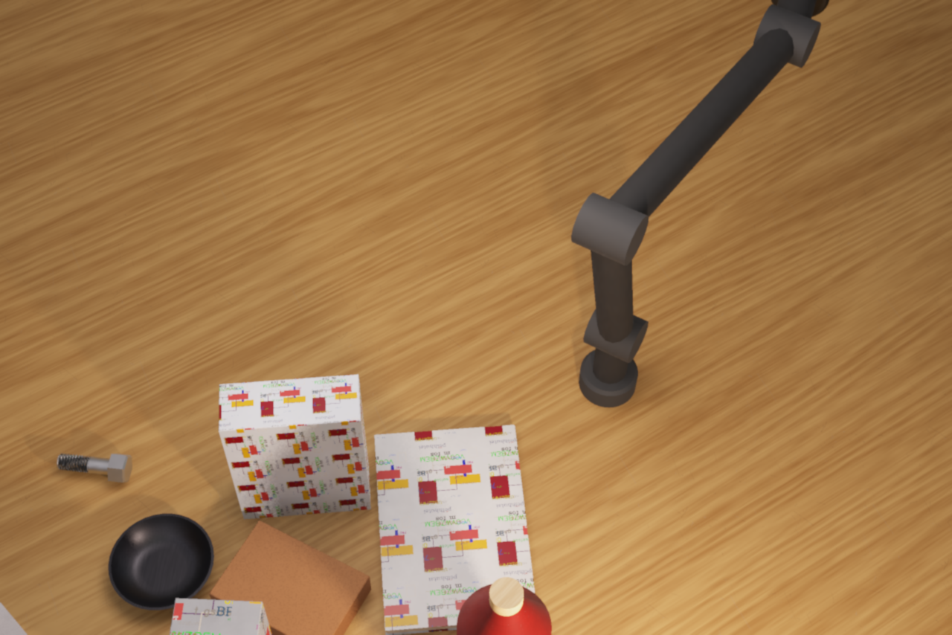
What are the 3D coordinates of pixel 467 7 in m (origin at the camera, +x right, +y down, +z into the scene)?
(-0.013, -0.461, 2.078)

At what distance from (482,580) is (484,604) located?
0.980 feet

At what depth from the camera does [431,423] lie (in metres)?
1.678

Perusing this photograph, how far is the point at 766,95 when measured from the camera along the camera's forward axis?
6.508 feet

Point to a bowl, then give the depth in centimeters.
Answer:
[161, 561], 157.0 centimeters

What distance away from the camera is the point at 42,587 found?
1.556m

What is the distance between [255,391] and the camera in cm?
146.1

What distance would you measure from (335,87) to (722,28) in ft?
1.884

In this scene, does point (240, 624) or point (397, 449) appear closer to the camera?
point (240, 624)

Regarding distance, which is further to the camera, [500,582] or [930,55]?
[930,55]

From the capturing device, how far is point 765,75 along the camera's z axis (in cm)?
149.4

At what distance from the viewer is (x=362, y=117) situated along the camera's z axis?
6.406 feet

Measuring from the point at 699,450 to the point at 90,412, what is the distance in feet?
2.395

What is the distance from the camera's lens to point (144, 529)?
157.7cm

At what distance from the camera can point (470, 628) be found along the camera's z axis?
1.267 metres

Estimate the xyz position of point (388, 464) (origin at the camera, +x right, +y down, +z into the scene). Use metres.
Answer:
(-0.102, 0.171, 1.630)

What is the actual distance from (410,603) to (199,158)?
71.6cm

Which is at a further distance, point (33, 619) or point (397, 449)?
point (397, 449)
